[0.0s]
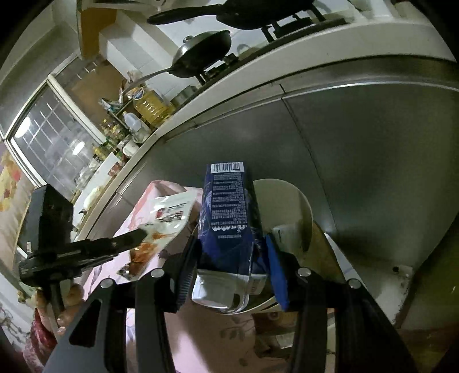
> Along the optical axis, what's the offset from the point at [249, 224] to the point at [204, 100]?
11.1 in
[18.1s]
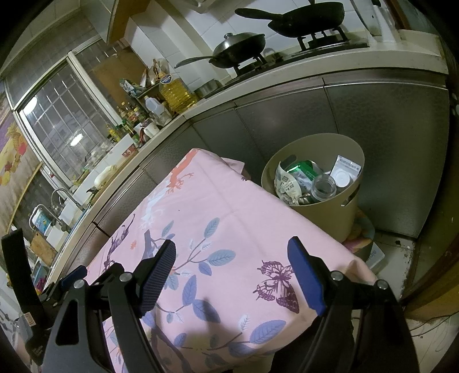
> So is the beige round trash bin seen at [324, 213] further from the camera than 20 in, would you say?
no
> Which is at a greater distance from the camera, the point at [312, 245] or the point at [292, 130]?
the point at [292, 130]
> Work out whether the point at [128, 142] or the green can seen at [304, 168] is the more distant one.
the point at [128, 142]
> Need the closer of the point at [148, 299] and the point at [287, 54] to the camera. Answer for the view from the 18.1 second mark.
the point at [148, 299]
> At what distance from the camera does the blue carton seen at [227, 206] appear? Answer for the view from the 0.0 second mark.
5.2 in
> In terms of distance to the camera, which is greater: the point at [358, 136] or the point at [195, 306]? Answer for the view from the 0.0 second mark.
the point at [358, 136]
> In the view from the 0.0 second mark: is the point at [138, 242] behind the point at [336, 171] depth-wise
no
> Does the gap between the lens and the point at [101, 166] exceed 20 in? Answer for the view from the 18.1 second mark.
yes
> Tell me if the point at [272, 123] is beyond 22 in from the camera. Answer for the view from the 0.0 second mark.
no
